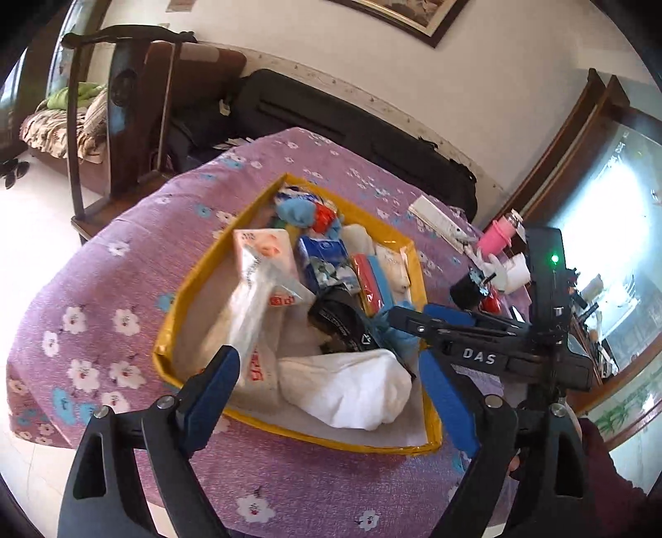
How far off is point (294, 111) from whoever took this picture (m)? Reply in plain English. Point (294, 111) is at a depth of 1.339 meters.
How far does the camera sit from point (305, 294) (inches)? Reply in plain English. In this image, the depth of point (305, 294) is roughly 8.2 inches.
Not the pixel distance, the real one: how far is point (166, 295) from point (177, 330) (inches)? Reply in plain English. A string stretched from point (166, 295) to point (177, 330) would measure 2.1 inches.
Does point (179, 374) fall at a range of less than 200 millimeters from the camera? yep
